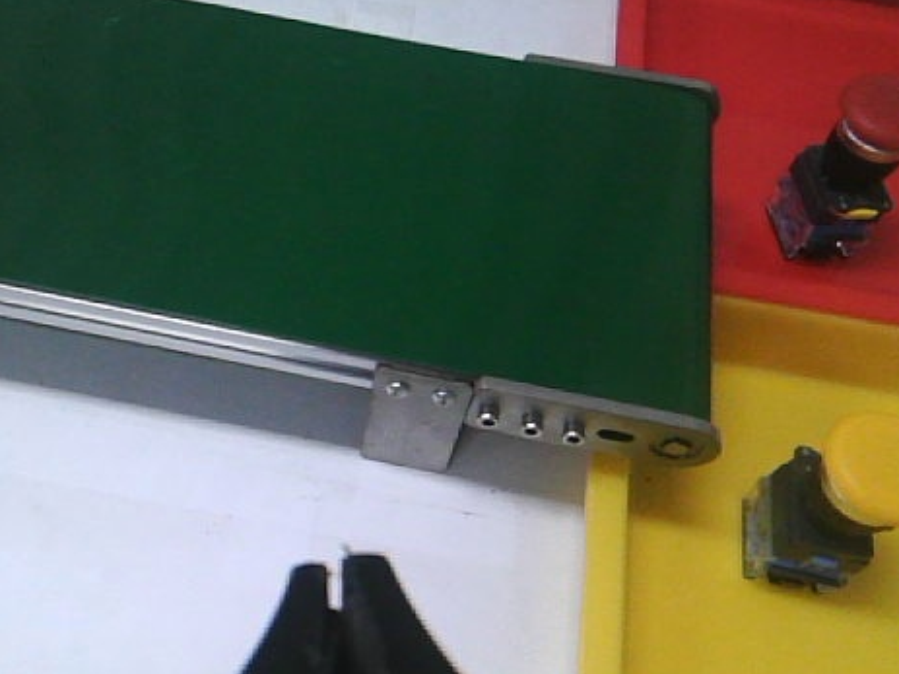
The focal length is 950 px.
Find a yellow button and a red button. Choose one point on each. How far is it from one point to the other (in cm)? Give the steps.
Yellow button: at (884, 469), depth ~ 29.6 cm
Red button: at (892, 113), depth ~ 37.1 cm
Offset in the image plane ~ 13.7 cm
Depth offset = 37.1 - 29.6 = 7.5 cm
Straight-line distance = sqrt(offset in the image plane**2 + depth offset**2) = sqrt(13.7**2 + 7.5**2) = 15.6 cm
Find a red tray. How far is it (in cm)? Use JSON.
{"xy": [775, 16], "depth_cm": 51.4}
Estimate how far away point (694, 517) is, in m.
0.366
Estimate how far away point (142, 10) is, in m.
0.390
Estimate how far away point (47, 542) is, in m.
0.350
